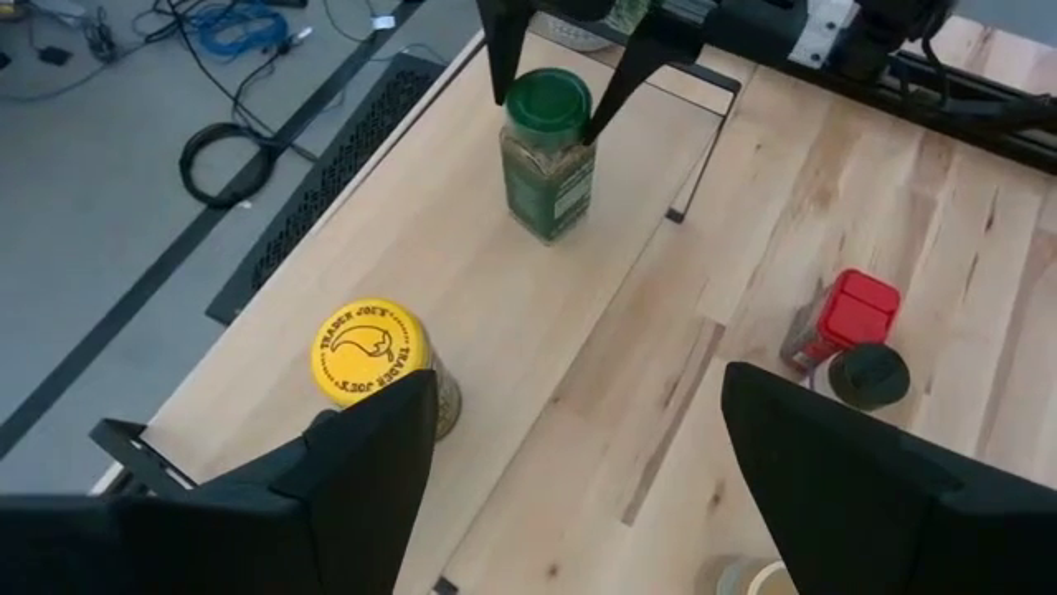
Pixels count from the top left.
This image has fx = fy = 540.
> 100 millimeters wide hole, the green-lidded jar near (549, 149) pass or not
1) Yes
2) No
1
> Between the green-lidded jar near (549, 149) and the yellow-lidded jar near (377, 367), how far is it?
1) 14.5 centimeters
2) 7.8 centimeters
1
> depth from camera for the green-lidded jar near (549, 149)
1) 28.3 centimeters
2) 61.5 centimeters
1
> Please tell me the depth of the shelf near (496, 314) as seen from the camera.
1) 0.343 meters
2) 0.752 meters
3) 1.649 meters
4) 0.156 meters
1
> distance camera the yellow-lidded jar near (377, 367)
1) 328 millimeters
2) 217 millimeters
2
